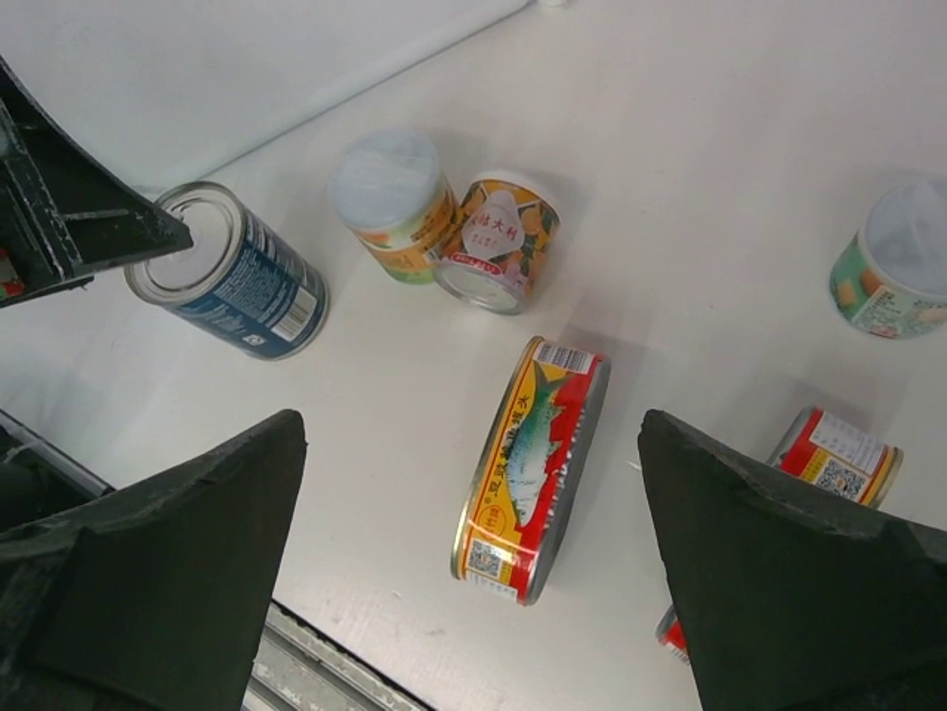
Is the tall can at column 392, row 196 too wide for gripper fingers that max out at 50 mm? (yes/no)
Answer:
yes
Tell me the move, in the camera's own directions (left/right, up/down, forward/back), that brings the small can at column 514, row 519 to where the tall can at column 392, row 196 is. Give it in mm. No need to be exact.
Answer:
71 left / 180 up / 64 forward
